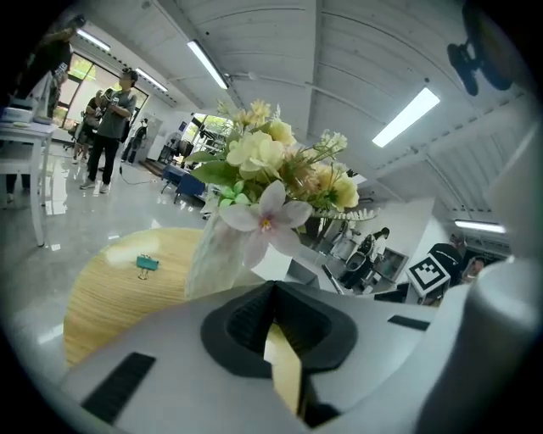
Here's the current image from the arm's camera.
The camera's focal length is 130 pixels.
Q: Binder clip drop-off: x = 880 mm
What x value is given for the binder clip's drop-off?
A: The drop-off's x value is 880 mm.
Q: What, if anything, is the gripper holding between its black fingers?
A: The gripper doesn't appear to be holding anything.
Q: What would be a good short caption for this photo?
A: A gripper's view of a flower arrangement on a round wooden table in a bright, busy room.
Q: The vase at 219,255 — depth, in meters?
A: 0.14m
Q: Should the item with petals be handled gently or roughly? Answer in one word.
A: Gently
